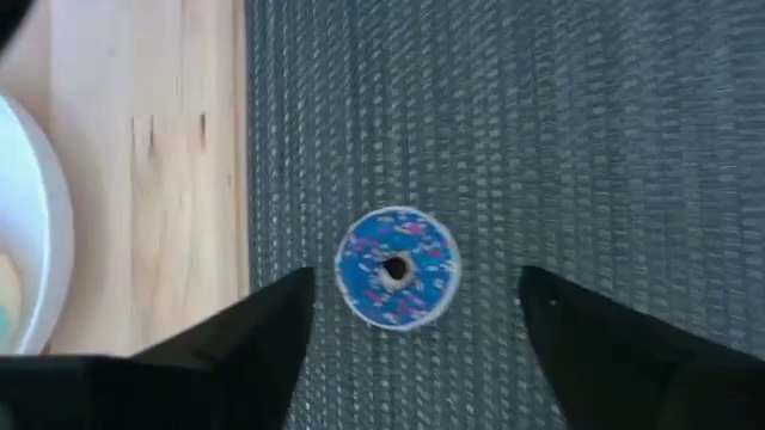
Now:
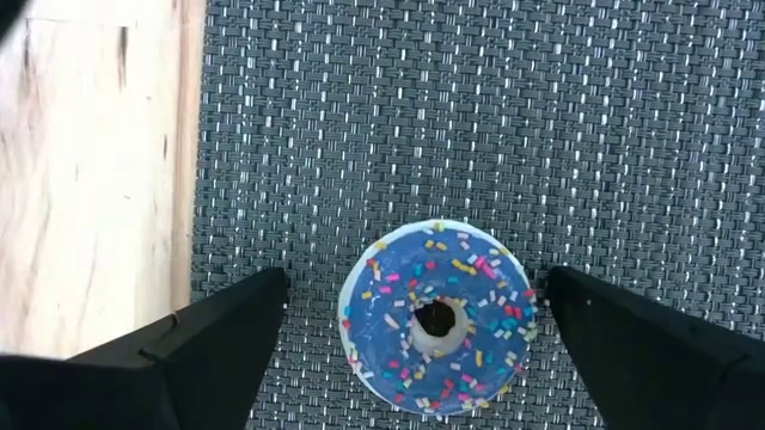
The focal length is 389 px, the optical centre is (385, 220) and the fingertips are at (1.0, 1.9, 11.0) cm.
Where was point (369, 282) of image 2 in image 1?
[349, 244]
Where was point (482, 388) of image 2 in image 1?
[423, 304]
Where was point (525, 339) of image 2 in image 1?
[445, 271]
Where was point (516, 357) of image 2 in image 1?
[443, 282]
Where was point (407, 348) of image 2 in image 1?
[375, 283]
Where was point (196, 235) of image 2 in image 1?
[250, 235]
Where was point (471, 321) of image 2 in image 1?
[414, 265]
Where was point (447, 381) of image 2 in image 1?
[402, 301]
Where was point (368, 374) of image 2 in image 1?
[354, 301]
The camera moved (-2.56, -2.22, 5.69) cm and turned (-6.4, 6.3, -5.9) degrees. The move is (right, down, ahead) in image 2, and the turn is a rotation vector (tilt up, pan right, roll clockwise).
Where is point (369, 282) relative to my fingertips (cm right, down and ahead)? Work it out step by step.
Same point in image 1: (349, 244)
Lens distortion: small
Without the rotation = (349, 244) rotated by (6.4, -6.3, 5.9) degrees = (305, 194)
Disparity in y = 194 - 282 = -88 px
Pixels from centre = 194 - 220 = -26 px
Depth = (focal length * move down - pixels from centre * move ahead) / disparity = (389 * (-2.22) - (-26) * 5.69) / (-88) = (-863.58 - (-147.94)) / (-88) = -715.64 / (-88) = 8.1 cm
Right of the camera = (x - centre x) * depth / focal length = (369 - 385) * 8.1 / 389 = -0.3 cm
Down from the camera = (y - centre y) * depth / focal length = (282 - 220) * 8.1 / 389 = 1.3 cm
From the fingertips = (right, down, depth) - fingertips = (-0.3, 1.3, 8.1) - (1.0, 1.9, 11.0) = (-1.3, -0.6, -2.9) cm
Is that point where the fingertips would close? maybe
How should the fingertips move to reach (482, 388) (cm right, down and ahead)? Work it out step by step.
Same point in image 1: (423, 304)
Lens distortion: small
Without the rotation = (423, 304) rotated by (6.4, -6.3, 5.9) degrees = (373, 260)
Disparity in y = 260 - 388 = -128 px
Pixels from centre = 260 - 220 = 40 px
Depth = (focal length * move down - pixels from centre * move ahead) / disparity = (389 * (-2.22) - 40 * 5.69) / (-128) = (-863.58 - 227.6) / (-128) = -1091.18 / (-128) = 8.5 cm
Right of the camera = (x - centre x) * depth / focal length = (482 - 385) * 8.5 / 389 = 2.1 cm
Down from the camera = (y - centre y) * depth / focal length = (388 - 220) * 8.5 / 389 = 3.7 cm
From the fingertips = (right, down, depth) - fingertips = (2.1, 3.7, 8.5) - (1.0, 1.9, 11.0) = (1.1, 1.8, -2.5) cm
Is that point where the fingertips would close? maybe
